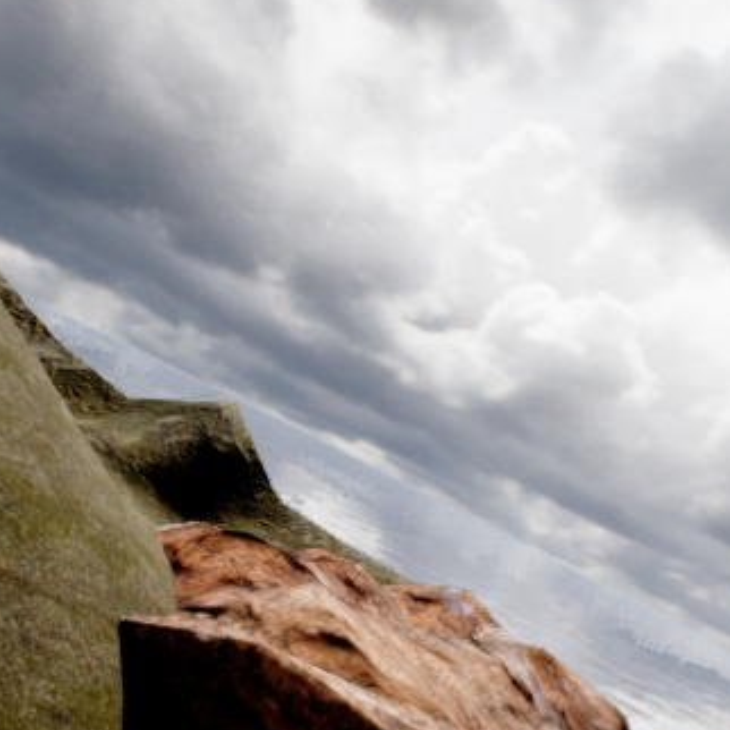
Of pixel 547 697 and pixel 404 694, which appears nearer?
pixel 404 694

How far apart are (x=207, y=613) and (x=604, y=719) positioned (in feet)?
68.8

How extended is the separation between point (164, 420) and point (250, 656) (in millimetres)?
22213

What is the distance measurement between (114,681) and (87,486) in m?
4.34

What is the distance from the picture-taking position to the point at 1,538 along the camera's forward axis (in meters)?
10.2

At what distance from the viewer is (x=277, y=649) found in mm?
12629

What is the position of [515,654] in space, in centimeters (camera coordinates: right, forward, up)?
(476, 2255, -932)

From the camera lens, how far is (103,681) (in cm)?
1047

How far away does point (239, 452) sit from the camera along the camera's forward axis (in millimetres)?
33029

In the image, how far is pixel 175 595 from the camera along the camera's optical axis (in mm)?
14798

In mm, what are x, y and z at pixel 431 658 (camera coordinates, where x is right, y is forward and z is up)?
(1756, 18557, -7877)

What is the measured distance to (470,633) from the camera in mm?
22329

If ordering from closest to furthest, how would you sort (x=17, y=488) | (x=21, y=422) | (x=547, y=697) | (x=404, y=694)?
(x=17, y=488) < (x=21, y=422) < (x=404, y=694) < (x=547, y=697)

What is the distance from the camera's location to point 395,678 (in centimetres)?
1445

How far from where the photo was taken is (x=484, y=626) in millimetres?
23522

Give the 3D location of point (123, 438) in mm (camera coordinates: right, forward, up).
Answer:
(-10284, 29726, -3252)

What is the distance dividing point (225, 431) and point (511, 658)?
665 inches

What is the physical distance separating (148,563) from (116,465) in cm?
1425

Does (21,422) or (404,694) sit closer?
(21,422)

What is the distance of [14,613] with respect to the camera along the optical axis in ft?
31.4

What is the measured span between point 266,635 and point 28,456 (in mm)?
5486

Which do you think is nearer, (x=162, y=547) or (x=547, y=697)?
(x=162, y=547)

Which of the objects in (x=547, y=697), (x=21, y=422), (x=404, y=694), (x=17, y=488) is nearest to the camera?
(x=17, y=488)
